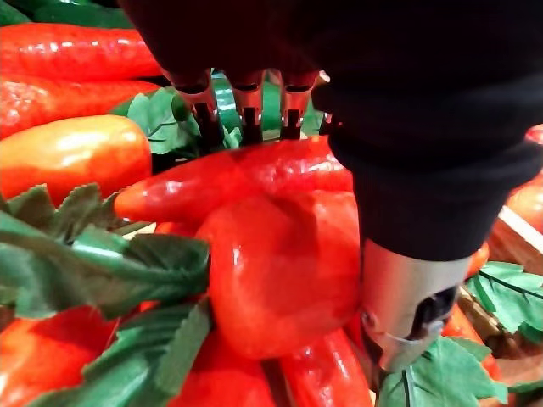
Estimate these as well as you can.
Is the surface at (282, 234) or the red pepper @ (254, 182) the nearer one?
The surface at (282, 234)
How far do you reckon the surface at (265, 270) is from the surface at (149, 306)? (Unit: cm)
4.2 centimeters
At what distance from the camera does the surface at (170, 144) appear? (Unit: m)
0.148 meters
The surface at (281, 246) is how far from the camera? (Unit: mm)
80 millimeters
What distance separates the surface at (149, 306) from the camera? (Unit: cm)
8.5 centimeters
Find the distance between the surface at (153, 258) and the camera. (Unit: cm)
8.5 centimeters
